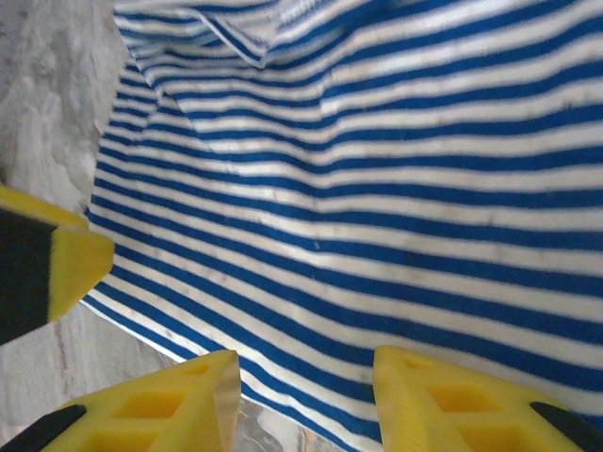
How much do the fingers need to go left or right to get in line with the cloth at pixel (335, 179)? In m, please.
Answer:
Roughly 0.010 m to the right for the cloth.
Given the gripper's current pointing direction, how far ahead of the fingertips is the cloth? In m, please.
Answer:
Approx. 0.050 m.
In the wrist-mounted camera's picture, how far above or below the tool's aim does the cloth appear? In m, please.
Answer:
0.033 m up in the wrist view.
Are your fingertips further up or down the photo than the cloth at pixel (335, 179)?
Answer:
In the photo, the fingertips appear further down.
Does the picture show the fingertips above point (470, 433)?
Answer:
Yes.
